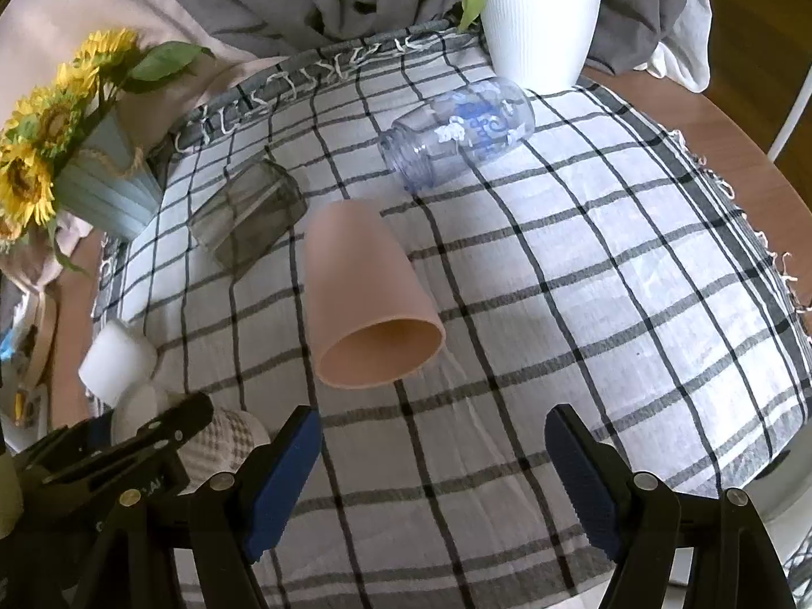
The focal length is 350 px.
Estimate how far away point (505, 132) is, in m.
0.251
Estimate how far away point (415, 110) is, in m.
0.249
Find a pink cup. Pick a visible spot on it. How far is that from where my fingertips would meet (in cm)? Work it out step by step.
Where the fingertips would meet: pixel (435, 413), depth ~ 12.9 cm
Pink cup: pixel (365, 295), depth ~ 17.5 cm
Ahead = object depth - fingertip depth = 17.5 - 12.9 = 4.6 cm
Right of the fingertips ~ -3.5 cm
Down from the fingertips ~ -4.7 cm
Straight-line distance = sqrt(ahead**2 + right**2 + down**2) = sqrt(4.6**2 + (-3.5)**2 + (-4.7)**2) = 7.4 cm
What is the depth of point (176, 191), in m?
0.365
